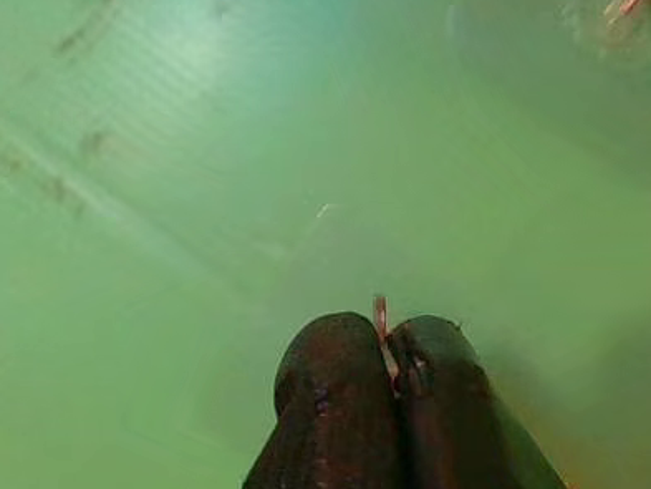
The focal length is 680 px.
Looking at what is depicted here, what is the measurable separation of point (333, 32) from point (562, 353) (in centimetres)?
8.7

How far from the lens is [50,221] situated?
6.63 inches

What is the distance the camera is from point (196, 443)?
160 millimetres

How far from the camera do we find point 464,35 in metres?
0.149

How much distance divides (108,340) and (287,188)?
0.191ft

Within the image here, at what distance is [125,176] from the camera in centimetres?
16.4

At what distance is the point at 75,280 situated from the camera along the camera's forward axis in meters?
0.167

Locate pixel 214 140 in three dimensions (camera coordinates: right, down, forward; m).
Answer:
(-0.026, -0.024, 0.160)

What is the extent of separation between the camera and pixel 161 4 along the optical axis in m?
0.163

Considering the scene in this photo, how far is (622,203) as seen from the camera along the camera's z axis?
0.462ft

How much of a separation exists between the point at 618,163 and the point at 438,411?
94 mm

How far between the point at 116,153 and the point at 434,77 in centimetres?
7.7

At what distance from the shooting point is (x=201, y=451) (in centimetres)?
16.0

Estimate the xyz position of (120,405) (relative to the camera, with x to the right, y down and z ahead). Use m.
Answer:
(-0.051, 0.040, 0.164)

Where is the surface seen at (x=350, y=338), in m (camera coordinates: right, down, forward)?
(0.003, 0.012, 0.085)

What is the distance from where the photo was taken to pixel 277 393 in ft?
0.273

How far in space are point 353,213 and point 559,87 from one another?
51 mm

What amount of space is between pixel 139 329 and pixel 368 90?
78mm
